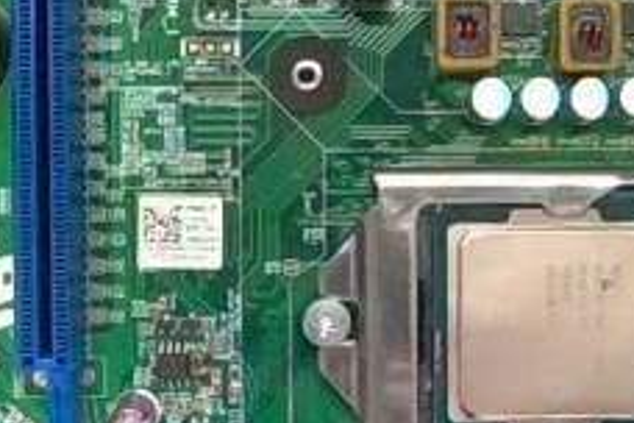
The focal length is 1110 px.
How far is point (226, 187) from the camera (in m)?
0.171
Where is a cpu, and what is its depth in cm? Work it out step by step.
Pixel: (554, 315)
Opposite edges: (554, 218), (554, 421)
Size in pixels = 421 − 218 = 203 px
Real size ≈ 3.1 cm
Distance = focal length × real size / size in pixels = 1110 × 3.1 / 203 = 17.0 cm
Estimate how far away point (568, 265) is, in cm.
16.6
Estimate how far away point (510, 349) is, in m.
0.167
